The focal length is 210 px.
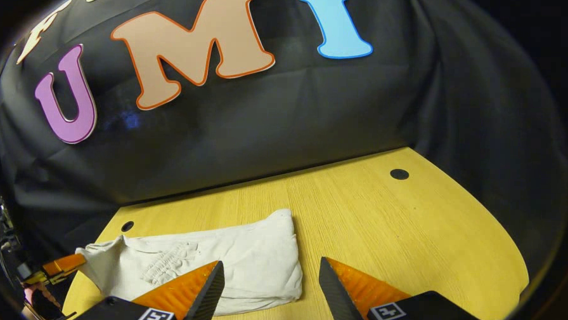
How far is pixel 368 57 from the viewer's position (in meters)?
0.481

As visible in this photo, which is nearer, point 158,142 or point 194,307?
point 194,307

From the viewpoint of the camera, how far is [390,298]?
0.075 metres

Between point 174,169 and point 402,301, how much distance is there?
615 millimetres

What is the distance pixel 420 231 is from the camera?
0.314m

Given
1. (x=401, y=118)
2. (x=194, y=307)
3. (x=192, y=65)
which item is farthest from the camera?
(x=401, y=118)

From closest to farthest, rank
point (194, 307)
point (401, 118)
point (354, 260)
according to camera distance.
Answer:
point (194, 307)
point (354, 260)
point (401, 118)

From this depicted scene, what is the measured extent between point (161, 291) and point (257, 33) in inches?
22.53

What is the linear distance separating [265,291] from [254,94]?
1.578 ft

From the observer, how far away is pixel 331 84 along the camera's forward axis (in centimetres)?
50.4

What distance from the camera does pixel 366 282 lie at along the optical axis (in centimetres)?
9.7

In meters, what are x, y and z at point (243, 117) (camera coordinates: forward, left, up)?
(0.511, 0.103, 0.126)

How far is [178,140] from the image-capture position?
503 mm

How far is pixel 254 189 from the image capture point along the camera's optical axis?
57.3 cm

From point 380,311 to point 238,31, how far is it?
23.29 inches

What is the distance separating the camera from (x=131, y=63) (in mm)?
366

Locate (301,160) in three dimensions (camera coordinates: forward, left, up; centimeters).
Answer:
(59.4, -5.1, -0.3)

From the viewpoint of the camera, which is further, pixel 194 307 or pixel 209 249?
pixel 209 249

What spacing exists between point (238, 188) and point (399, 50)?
71.9cm

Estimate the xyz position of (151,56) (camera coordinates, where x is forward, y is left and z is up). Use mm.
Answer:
(374, 327, 318)

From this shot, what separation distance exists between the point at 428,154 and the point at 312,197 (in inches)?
19.89

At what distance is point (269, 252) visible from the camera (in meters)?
0.296

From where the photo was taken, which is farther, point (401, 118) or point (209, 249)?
point (401, 118)
